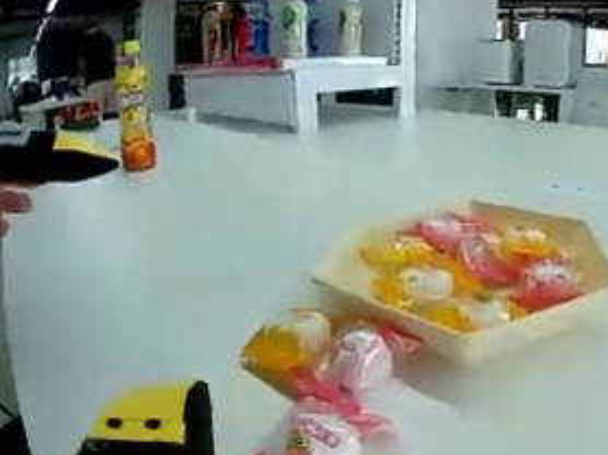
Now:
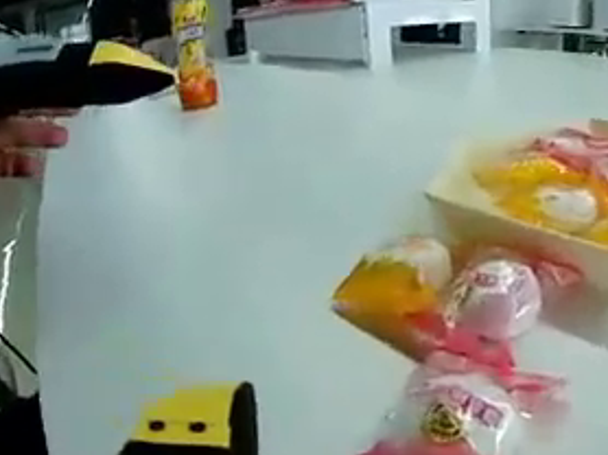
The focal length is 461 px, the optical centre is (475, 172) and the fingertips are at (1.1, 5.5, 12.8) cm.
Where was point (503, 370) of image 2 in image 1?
[351, 411]
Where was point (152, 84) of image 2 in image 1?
[101, 167]
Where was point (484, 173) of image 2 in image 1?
[370, 252]
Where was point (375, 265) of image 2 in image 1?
[269, 333]
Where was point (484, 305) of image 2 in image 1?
[344, 364]
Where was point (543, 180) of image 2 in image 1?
[410, 262]
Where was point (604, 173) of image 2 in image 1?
[465, 255]
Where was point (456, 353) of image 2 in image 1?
[320, 398]
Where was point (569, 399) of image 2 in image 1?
[397, 434]
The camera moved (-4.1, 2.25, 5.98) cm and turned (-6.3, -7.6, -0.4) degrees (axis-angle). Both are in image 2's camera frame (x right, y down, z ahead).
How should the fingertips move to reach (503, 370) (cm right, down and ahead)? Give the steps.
In image 1: (351, 411)
Lens distortion: too large to triangulate
Estimated depth: about 14.2 cm
Right of the camera: about 0.9 cm
Down from the camera: about 6.5 cm
Offset = (right, down, depth) - fingertips = (0.9, 6.5, 14.2) - (1.1, 5.5, 12.8) = (-0.2, 1.0, 1.4) cm
Between the fingers? maybe
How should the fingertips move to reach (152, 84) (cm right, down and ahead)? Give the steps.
In image 1: (101, 167)
Lens distortion: too large to triangulate
Estimated depth: about 18.5 cm
Right of the camera: about -16.1 cm
Down from the camera: about -4.4 cm
Offset = (right, down, depth) - fingertips = (-16.1, -4.4, 18.5) - (1.1, 5.5, 12.8) = (-17.2, -9.9, 5.7) cm
Between the fingers? no
